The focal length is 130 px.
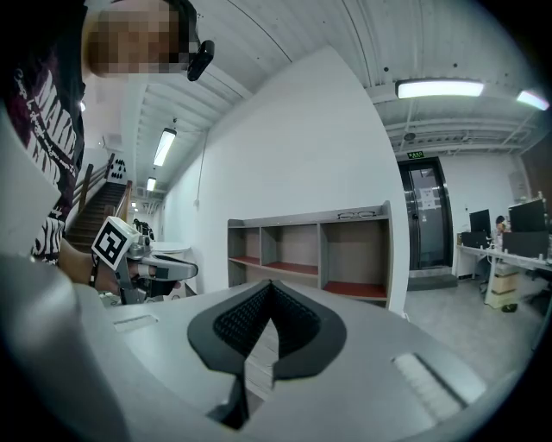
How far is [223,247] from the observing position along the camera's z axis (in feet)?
3.559

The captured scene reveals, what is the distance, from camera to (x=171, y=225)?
105.52 inches

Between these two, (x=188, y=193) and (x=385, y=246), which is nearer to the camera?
(x=385, y=246)

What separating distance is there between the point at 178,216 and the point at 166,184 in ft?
8.708

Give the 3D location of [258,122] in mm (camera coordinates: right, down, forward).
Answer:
(-144, -822, 961)

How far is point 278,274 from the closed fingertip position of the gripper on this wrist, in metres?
0.675

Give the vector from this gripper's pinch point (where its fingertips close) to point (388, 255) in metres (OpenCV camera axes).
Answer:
(0.393, 0.073, 0.245)

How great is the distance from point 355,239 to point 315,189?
30.4 cm

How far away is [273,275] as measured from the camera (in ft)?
2.422

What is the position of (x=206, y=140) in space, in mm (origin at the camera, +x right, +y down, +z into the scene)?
(-1055, -1199, 1693)

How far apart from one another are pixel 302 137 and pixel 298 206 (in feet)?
1.376

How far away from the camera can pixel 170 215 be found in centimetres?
284.2

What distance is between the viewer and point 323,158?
611mm

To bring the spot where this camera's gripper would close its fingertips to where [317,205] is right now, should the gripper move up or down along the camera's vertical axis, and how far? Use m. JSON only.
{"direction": "up", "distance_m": 0.113}

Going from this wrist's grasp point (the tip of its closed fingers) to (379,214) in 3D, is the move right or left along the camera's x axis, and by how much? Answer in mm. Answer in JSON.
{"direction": "right", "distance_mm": 414}

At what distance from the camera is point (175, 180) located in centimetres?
283.3

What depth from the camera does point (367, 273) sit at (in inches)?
17.78

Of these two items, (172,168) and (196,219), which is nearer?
(196,219)

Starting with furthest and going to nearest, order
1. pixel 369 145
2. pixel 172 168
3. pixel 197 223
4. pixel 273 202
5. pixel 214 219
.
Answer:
pixel 172 168 > pixel 197 223 > pixel 214 219 > pixel 273 202 > pixel 369 145

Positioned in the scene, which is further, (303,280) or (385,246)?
(303,280)

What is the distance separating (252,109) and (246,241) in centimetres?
124.3

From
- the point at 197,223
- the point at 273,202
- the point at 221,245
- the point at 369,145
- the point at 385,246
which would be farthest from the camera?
the point at 197,223

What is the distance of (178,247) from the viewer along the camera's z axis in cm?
133.9

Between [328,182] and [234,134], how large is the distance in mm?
1138

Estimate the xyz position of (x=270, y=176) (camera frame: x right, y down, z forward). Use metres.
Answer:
(-0.031, -0.269, 0.818)

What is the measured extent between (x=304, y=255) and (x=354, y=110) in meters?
0.816

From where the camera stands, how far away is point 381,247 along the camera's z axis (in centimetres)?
43.0
